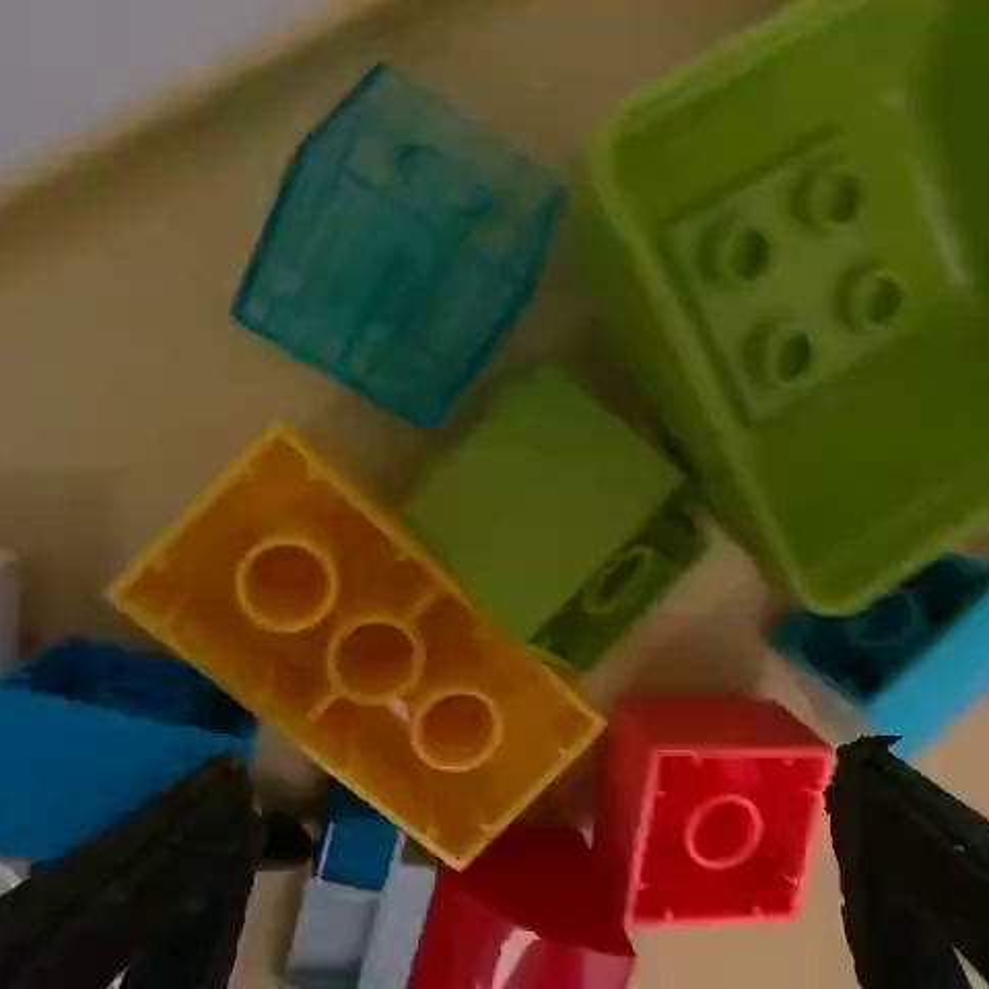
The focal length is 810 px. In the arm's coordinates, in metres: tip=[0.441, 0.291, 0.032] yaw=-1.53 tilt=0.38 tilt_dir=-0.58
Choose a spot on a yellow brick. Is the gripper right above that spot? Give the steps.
Yellow brick: at (361, 643)
Spot straight below the gripper: (503, 702)
Offset right in the image ≈ -0.021 m
Offset up in the image ≈ 0.010 m
Image right, in the arm's axes = (cos(yaw), sin(yaw)) = (cos(-1.53), sin(-1.53)) = (0.041, -0.999)
Image up, in the arm's axes = (-sin(yaw), cos(yaw)) = (0.999, 0.041)
Move = offset right · image right + offset up · image up = -0.021 · (0.041, -0.999) + 0.010 · (0.999, 0.041) = (0.009, 0.021) m
Target = tip + move = (0.441, 0.291) + (0.009, 0.021) = (0.450, 0.312) m
Length of the move = √(0.009² + 0.021²) = 0.023 m
Lined up (within 0.02 m)? 0.023 ≥ 0.02, so no
